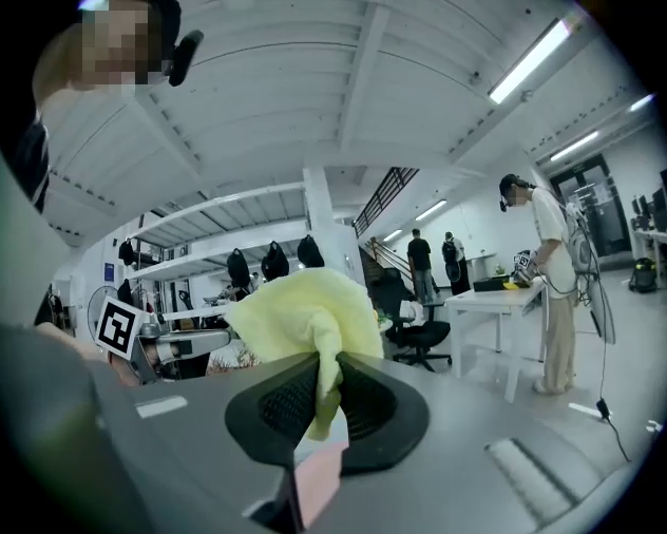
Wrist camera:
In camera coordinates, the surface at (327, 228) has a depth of 1.6m.
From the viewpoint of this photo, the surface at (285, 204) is 1.4m away.
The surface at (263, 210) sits 1.5m from the camera.
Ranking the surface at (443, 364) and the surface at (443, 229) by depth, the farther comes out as the surface at (443, 229).
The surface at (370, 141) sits 2.0m from the camera.
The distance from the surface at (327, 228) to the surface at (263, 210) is 0.7m.
